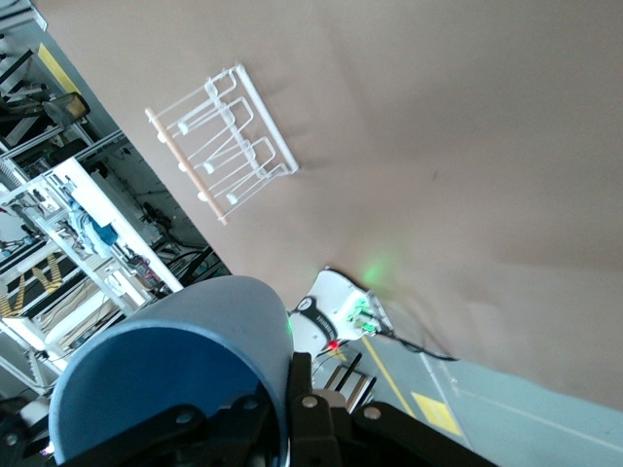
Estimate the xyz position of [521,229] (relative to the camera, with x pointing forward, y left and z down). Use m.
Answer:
(0.558, -0.309, -0.009)

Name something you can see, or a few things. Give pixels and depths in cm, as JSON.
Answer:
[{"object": "cup", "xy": [165, 370], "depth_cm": 18.1}]

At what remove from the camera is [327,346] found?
37.46 inches

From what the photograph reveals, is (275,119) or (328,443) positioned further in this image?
(275,119)

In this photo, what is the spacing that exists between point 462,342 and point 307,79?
655 mm

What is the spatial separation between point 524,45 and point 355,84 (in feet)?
0.787

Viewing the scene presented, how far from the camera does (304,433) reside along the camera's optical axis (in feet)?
0.318

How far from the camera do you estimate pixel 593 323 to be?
58.9 cm

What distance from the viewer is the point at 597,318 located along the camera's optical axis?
0.576 meters

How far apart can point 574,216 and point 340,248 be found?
1.690ft

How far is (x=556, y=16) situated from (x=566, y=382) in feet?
2.170

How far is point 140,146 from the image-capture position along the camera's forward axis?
4.345 feet

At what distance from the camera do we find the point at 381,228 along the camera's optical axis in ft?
2.519

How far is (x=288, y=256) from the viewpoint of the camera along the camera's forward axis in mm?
1139

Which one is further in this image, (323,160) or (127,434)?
(323,160)

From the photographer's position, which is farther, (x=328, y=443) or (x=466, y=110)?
(x=466, y=110)

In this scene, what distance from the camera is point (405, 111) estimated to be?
552 mm

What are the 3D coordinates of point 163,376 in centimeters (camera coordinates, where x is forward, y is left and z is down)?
(17.9, 7.2, 6.7)
